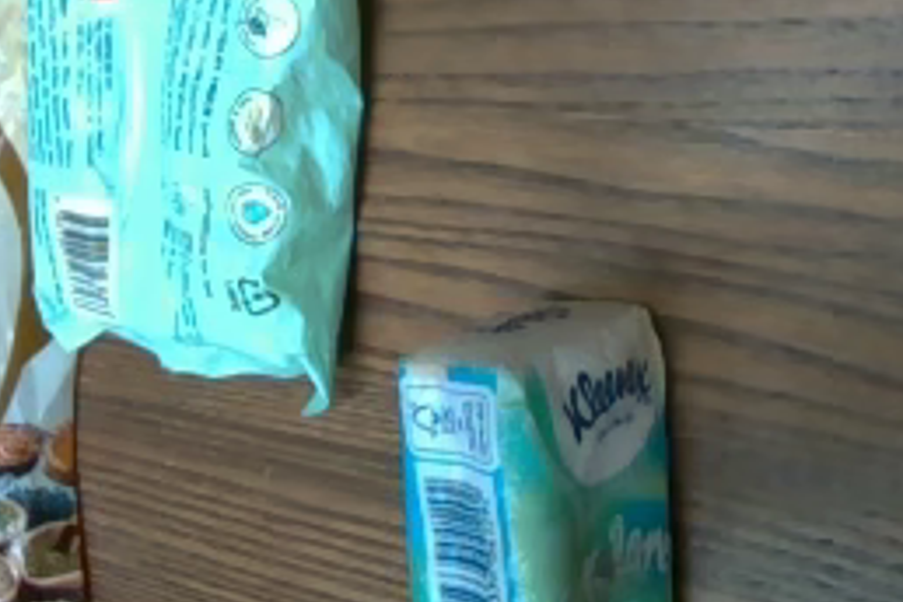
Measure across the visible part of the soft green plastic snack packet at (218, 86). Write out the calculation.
True size ≈ 6.9 cm
Endpoints: (33, 79), (358, 92)
Apparent size = √((358 − 33)² + (92 − 79)²) = 325 px
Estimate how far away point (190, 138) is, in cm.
22.0
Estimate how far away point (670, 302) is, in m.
0.21
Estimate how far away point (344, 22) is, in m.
0.21
